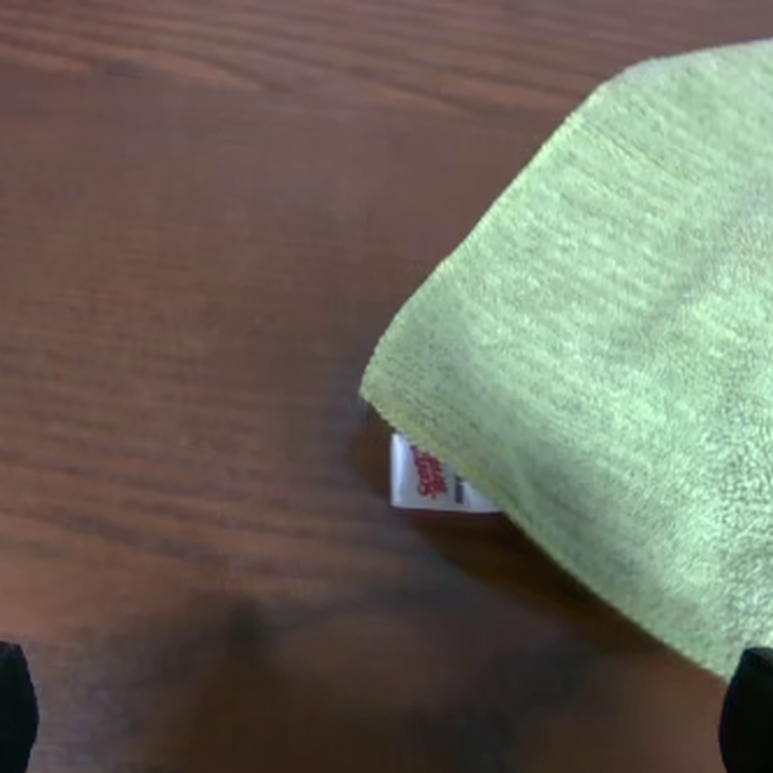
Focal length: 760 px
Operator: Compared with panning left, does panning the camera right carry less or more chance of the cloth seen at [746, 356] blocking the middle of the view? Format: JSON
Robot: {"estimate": "more"}
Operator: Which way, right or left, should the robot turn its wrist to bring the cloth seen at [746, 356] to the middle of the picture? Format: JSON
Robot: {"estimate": "right"}
